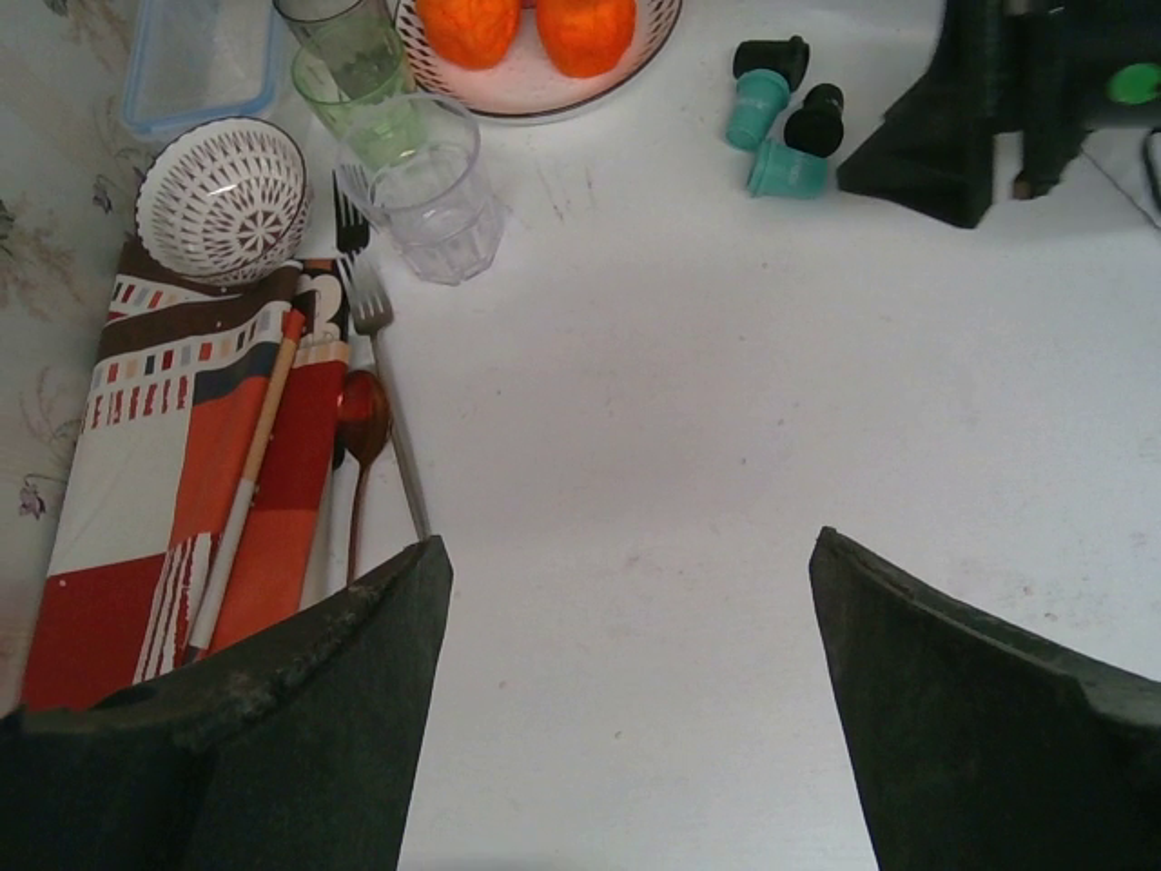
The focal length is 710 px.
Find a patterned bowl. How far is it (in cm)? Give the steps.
Pixel: (224, 200)
Opposite edges: (203, 282), (244, 118)
Size in the image = √((244 - 203)² + (282 - 118)²) = 169 px
True size ≈ 10.9 cm
Distance from the camera = focal length × true size / size in the image = 710 × 10.9 / 169 = 45.8 cm
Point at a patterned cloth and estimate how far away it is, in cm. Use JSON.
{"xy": [187, 352], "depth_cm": 45.6}
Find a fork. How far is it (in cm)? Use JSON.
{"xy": [372, 313], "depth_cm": 46.0}
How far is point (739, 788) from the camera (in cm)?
34.6
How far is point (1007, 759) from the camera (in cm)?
7.4
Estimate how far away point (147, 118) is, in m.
0.469
